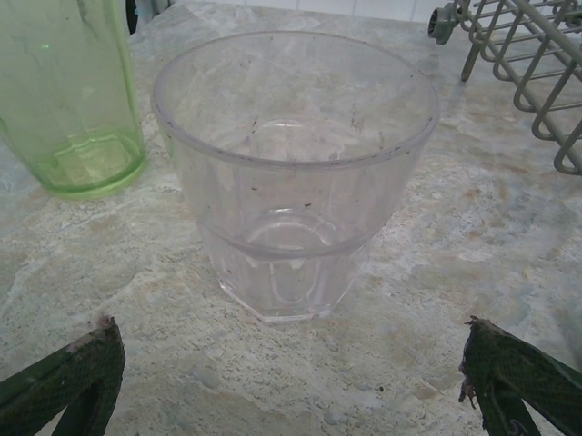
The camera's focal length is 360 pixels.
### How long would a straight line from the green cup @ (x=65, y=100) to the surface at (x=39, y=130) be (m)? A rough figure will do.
0.02 m

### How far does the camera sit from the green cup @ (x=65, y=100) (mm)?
150 mm

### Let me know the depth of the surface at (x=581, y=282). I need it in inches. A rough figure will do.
7 in

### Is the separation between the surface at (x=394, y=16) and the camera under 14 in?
no

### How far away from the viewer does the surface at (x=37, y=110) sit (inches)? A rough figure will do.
6 in

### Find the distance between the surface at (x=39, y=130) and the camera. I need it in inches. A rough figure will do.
6 in

